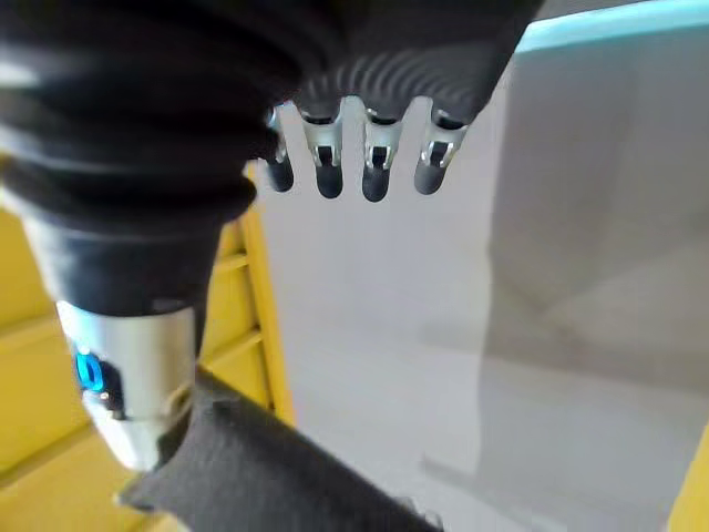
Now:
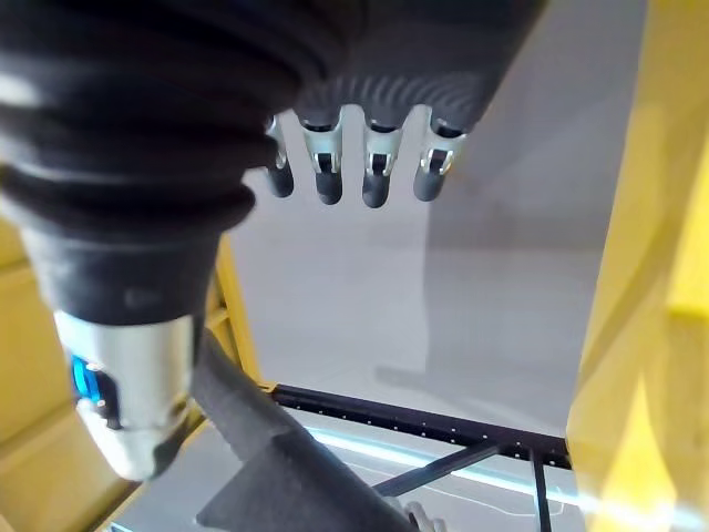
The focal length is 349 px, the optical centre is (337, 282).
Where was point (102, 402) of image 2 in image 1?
on the gripper
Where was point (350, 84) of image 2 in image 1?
on the gripper
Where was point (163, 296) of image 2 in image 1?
on the gripper
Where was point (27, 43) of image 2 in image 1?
on the gripper
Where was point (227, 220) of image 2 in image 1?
on the gripper
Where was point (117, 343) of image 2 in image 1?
on the gripper
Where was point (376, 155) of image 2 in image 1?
moved
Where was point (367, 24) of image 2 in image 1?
on the gripper
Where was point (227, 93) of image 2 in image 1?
on the gripper
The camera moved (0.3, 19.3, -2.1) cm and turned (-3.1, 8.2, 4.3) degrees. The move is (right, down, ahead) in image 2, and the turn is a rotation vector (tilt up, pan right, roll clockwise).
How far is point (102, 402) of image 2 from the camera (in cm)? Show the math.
In image 1: it moves with the camera, so can't triangulate
Depth by eye: about 6.8 cm
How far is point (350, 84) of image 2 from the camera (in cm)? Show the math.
In image 1: it moves with the camera, so can't triangulate
Depth by eye: about 10.6 cm
